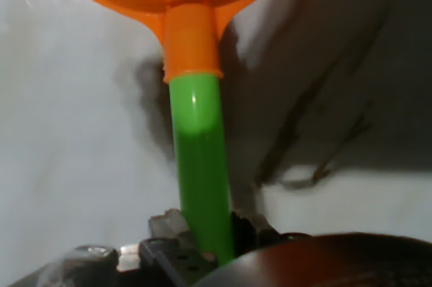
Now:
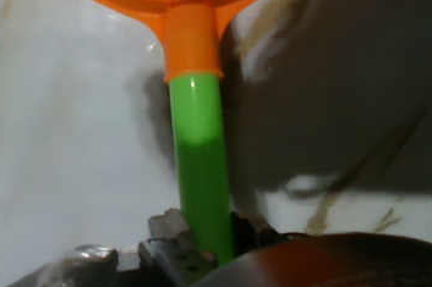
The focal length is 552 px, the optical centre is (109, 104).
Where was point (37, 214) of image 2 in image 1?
[4, 150]
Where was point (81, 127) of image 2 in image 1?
[41, 57]
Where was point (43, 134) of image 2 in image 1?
[3, 67]
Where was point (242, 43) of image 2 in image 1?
out of view
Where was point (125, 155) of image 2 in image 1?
[87, 82]
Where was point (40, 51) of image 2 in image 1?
out of view
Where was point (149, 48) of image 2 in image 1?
out of view
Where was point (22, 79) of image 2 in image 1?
out of view
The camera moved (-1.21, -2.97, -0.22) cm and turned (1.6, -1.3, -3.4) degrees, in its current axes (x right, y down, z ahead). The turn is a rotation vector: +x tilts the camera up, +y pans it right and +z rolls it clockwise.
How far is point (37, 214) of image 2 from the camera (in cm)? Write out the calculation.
In image 1: (4, 150)
Lens distortion: small
Corrected for the turn = (4, 150) rotated by (-1.6, 1.3, 3.4) degrees = (14, 159)
Shift in y = 159 - 214 = -55 px
Pixels from centre = 159 - 104 = 55 px
Depth = (focal length * move down - pixels from centre * move ahead) / shift = (552 * (-2.97) - 55 * (-0.22)) / (-55) = (-1639.44 - (-12.1)) / (-55) = -1627.34 / (-55) = 29.6 cm
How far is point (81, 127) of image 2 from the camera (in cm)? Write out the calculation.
In image 1: (41, 57)
Lens distortion: small
Corrected for the turn = (41, 57) rotated by (-1.6, 1.3, 3.4) degrees = (56, 69)
Shift in y = 69 - 127 = -58 px
Pixels from centre = 69 - 104 = -35 px
Depth = (focal length * move down - pixels from centre * move ahead) / shift = (552 * (-2.97) - (-35) * (-0.22)) / (-58) = (-1639.44 - 7.7) / (-58) = -1647.14 / (-58) = 28.4 cm
